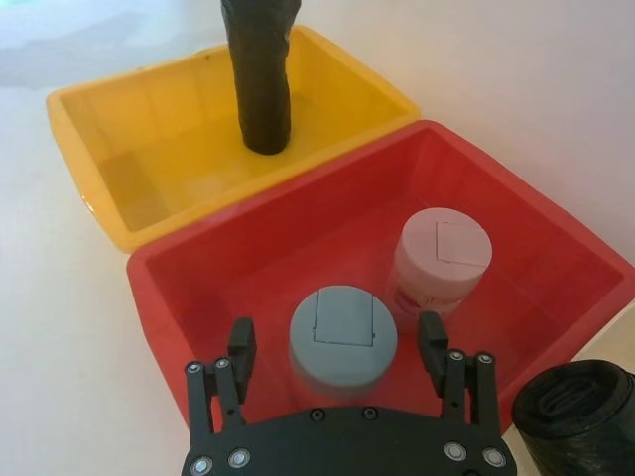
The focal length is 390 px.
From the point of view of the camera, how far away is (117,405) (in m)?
0.234

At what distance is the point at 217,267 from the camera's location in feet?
0.850

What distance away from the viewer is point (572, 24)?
0.858 feet

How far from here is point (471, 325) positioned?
10.73 inches

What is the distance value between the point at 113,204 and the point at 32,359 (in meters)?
0.115

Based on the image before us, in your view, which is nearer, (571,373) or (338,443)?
(338,443)

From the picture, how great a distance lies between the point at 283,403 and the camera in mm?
237

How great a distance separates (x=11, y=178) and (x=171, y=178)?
0.141 m

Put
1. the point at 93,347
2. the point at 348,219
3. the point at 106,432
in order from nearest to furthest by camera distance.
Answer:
1. the point at 106,432
2. the point at 93,347
3. the point at 348,219

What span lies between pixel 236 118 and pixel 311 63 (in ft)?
0.299

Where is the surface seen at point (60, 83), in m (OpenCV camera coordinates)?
(-0.285, -0.170, 0.428)

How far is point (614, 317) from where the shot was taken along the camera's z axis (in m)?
0.201

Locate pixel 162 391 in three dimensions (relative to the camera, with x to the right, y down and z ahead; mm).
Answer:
(-96, 95, 240)

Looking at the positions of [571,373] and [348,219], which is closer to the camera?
[571,373]

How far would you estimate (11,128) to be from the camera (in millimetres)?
381

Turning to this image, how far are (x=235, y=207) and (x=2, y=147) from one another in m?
0.283

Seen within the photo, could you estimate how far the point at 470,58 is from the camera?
1.098 feet
